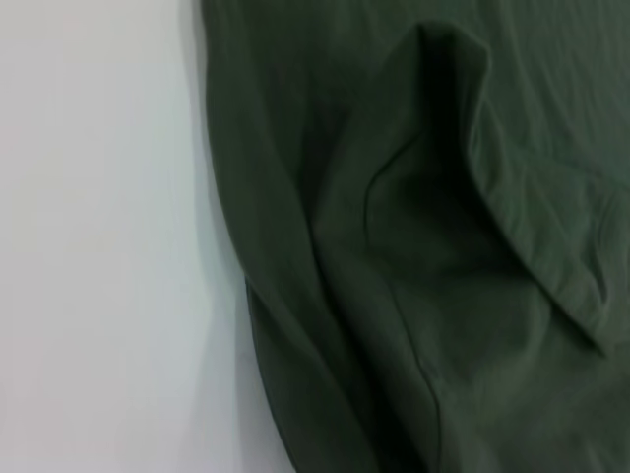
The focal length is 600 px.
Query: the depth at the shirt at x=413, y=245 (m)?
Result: 0.230 meters
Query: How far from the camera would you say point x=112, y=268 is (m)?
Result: 0.191 meters
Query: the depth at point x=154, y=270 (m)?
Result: 0.198 meters
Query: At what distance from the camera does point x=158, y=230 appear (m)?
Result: 0.203 meters
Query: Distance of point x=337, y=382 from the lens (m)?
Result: 0.204 meters
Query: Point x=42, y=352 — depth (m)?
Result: 0.173 meters
